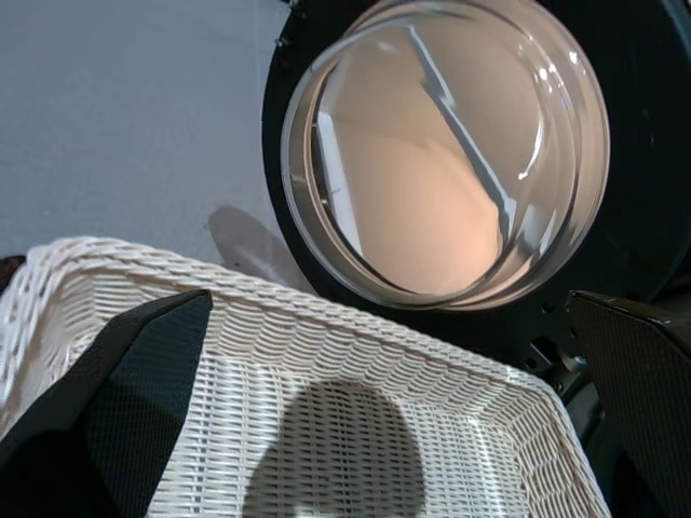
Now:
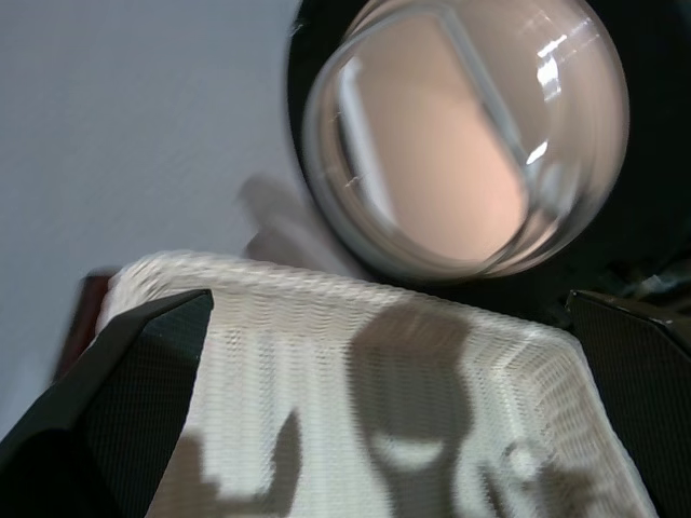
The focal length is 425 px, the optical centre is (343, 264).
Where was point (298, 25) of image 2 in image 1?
[279, 43]
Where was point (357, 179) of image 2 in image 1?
[329, 196]
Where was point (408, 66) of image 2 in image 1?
[389, 81]
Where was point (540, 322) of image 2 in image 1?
[515, 366]
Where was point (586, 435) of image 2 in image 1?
[564, 497]
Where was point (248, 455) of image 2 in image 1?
[168, 500]
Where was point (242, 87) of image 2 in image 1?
[220, 120]
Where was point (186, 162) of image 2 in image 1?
[151, 184]
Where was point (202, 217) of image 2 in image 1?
[161, 241]
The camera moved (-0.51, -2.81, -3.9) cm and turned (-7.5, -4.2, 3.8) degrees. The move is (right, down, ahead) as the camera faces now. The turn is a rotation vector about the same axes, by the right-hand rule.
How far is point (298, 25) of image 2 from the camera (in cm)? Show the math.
Match in image 1: (279, 43)
Lens distortion: small
With the camera's turn undone = (279, 43) rotated by (7.5, 4.2, -3.8) degrees = (289, -26)
Parallax in y = -26 − 25 = -51 px
Pixels from centre = -26 − 264 = -290 px
Depth = (focal length × move down − pixels from centre × move ahead) / parallax = (425 × (-2.81) − (-290) × (-3.9)) / (-51) = (-1194.25 − 1131) / (-51) = -2325.25 / (-51) = 45.6 cm
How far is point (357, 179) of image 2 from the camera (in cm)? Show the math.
Match in image 1: (329, 196)
Lens distortion: small
With the camera's turn undone = (329, 196) rotated by (7.5, 4.2, -3.8) degrees = (354, 137)
Parallax in y = 137 − 179 = -42 px
Pixels from centre = 137 − 264 = -127 px
Depth = (focal length × move down − pixels from centre × move ahead) / parallax = (425 × (-2.81) − (-127) × (-3.9)) / (-42) = (-1194.25 − 495.3) / (-42) = -1689.55 / (-42) = 40.2 cm
